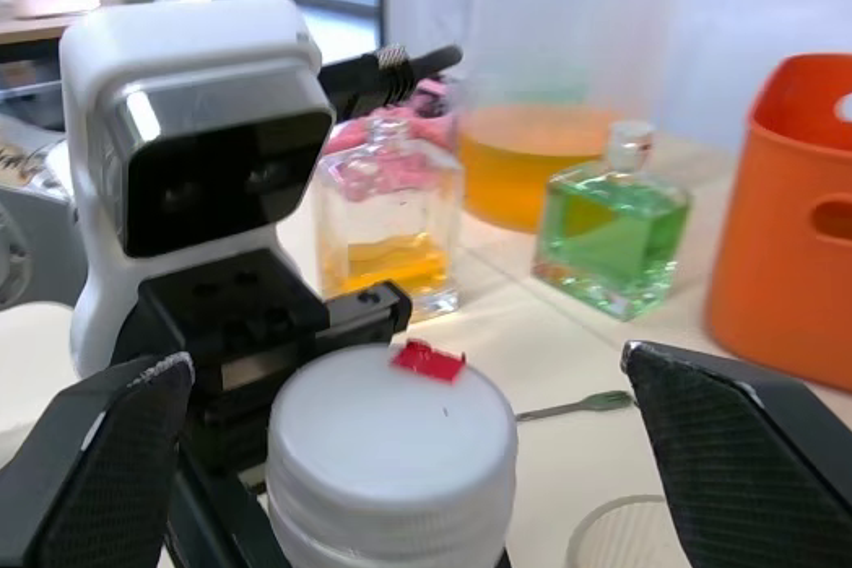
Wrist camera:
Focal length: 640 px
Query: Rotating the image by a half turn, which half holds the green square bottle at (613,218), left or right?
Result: left
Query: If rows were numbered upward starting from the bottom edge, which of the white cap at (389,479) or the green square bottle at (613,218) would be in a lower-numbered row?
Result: the white cap
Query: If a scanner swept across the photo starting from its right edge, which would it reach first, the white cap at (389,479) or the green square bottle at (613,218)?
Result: the green square bottle
